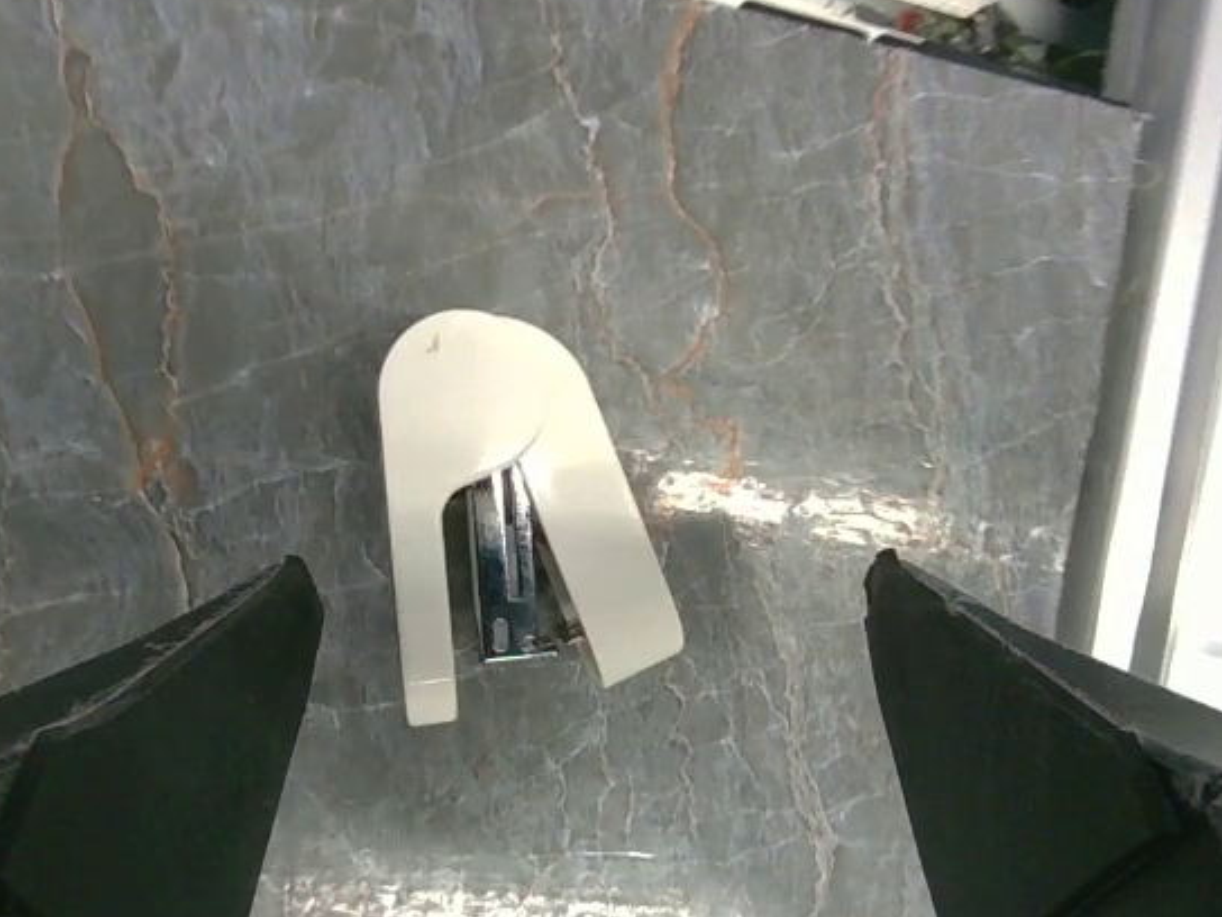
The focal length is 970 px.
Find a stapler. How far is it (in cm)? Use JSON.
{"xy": [495, 434], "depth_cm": 14.9}
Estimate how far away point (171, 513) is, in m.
0.17
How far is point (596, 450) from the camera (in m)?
0.15
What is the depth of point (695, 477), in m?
0.18
